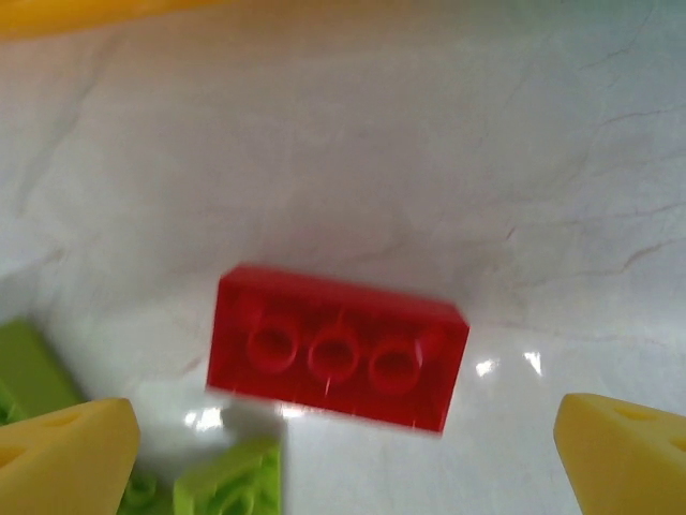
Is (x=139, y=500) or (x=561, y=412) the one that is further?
(x=139, y=500)

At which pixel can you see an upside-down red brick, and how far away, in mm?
(338,348), 110 mm

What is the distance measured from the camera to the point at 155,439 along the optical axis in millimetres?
142

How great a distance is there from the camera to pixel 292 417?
0.137 m

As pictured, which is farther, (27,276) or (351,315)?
(27,276)

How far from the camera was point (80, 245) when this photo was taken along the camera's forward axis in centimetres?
12.9

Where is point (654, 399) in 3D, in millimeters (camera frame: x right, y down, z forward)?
(98, 43, 129)

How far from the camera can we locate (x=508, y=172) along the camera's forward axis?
0.118m

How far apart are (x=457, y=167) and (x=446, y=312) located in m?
0.041

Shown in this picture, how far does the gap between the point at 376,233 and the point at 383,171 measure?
1.8 centimetres

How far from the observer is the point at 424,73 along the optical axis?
0.373 ft

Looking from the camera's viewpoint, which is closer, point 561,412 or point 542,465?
point 561,412

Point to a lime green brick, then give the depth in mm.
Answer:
(220, 484), 117 mm

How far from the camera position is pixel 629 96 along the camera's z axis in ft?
0.367

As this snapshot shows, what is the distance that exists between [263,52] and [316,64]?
0.60 inches

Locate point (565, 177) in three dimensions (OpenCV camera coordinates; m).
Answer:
(0.064, -0.023, 0.117)

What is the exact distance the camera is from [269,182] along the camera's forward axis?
12.2cm

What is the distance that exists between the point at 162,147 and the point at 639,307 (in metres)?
0.148

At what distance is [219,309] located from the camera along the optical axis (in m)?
0.108
